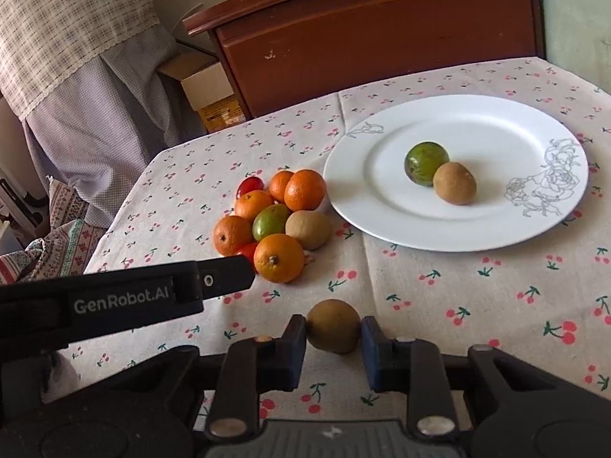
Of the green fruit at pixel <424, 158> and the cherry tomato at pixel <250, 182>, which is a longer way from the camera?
cherry tomato
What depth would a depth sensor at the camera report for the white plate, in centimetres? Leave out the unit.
22.6
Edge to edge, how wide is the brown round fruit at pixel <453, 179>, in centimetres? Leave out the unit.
3.0
